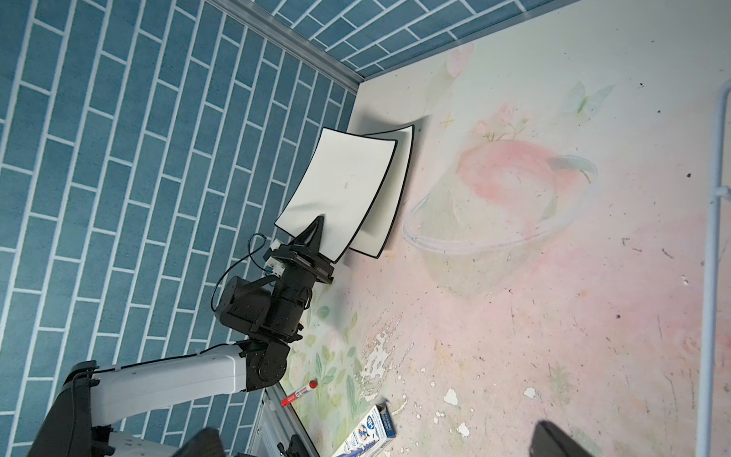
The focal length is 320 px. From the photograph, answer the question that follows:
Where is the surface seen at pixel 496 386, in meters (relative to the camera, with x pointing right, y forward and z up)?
(0.146, 0.336, -0.164)

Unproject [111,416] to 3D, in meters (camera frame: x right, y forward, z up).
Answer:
(-0.297, 0.361, -0.206)

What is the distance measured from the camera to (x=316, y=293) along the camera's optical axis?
714mm

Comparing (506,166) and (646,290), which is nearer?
(646,290)

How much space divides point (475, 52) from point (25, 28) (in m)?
0.692

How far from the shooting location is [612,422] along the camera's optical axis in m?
0.250

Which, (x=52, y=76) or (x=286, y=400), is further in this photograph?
(x=286, y=400)

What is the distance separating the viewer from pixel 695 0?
290 millimetres

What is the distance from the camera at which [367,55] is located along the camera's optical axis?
71.5 centimetres

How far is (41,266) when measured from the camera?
1.863 feet

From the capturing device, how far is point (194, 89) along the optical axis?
26.06 inches

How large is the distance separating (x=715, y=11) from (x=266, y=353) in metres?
0.588

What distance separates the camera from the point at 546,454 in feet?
0.255

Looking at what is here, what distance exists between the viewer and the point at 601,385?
0.263 metres

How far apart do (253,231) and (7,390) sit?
0.499m

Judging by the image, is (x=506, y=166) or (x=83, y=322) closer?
(x=506, y=166)

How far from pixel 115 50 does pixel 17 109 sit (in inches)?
6.80

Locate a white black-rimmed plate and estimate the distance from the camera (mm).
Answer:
[396,193], 554 mm
